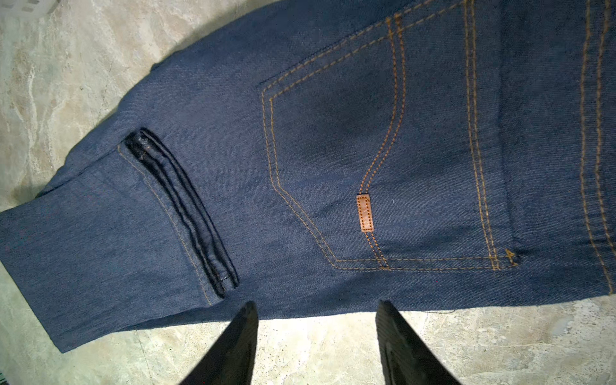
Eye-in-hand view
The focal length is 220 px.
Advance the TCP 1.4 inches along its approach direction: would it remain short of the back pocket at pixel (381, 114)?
yes
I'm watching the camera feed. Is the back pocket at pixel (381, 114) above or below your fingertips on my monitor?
above
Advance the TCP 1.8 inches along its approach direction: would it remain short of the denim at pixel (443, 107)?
yes
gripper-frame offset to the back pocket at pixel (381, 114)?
right: 1.7 inches; up: 2.6 inches; forward: 3.2 inches
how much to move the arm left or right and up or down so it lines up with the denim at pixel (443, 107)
right: 3.0 inches; up: 2.8 inches
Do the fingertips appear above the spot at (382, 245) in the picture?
no
